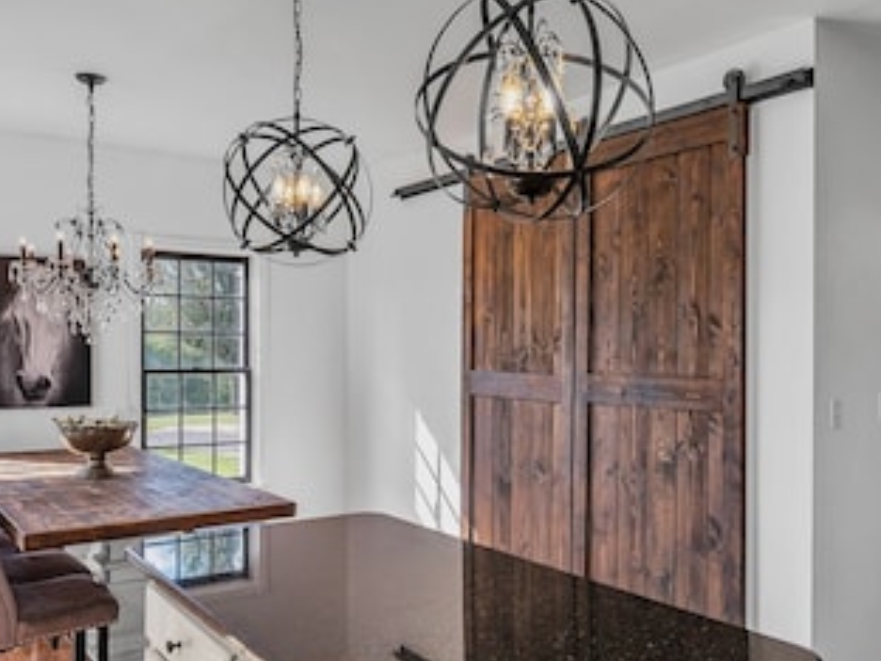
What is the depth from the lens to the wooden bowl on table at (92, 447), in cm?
413.3
